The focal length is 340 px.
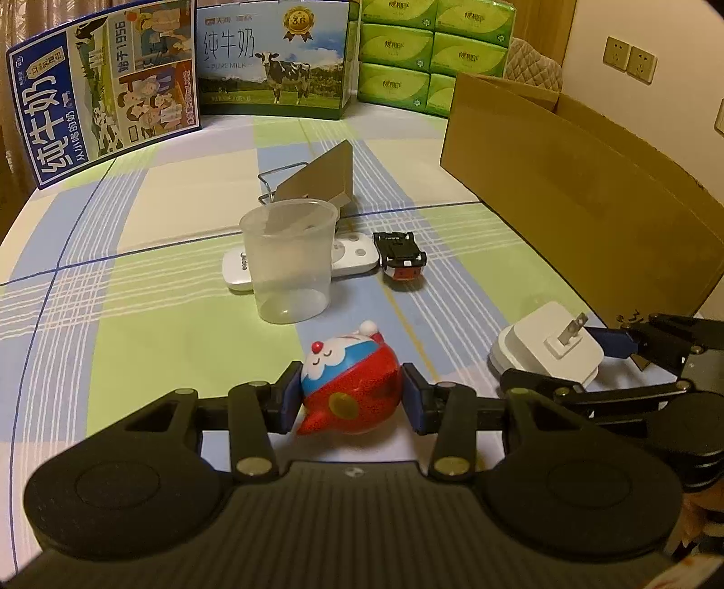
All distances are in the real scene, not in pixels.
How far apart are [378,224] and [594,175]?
194mm

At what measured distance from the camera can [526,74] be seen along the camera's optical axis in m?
0.65

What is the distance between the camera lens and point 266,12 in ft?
1.18

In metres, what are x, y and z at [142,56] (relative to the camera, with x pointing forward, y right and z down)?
(0.303, -0.280, -0.306)

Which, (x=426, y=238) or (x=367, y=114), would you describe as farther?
(x=367, y=114)

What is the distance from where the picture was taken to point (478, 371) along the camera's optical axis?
197 millimetres

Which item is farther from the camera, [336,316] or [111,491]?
[336,316]

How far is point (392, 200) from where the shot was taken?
1.080 ft

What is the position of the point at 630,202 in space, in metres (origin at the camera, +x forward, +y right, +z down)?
(0.182, 0.205, -0.062)

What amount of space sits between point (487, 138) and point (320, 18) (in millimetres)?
297

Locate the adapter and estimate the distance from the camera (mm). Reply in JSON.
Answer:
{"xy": [547, 346], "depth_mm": 166}

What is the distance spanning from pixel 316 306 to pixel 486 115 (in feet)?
0.86

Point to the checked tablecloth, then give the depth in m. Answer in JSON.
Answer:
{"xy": [135, 317], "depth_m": 0.202}

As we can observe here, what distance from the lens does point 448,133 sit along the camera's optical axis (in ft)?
1.19

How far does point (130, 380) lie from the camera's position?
0.553 ft

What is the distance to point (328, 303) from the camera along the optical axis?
0.738ft

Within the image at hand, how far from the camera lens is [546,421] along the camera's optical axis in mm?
79

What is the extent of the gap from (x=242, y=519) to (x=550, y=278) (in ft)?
0.99

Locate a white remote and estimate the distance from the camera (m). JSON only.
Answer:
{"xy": [353, 258], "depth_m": 0.244}

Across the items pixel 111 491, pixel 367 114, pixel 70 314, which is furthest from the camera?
pixel 367 114

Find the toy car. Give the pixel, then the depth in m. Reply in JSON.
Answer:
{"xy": [400, 260], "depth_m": 0.229}

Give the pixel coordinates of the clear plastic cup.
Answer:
(289, 260)
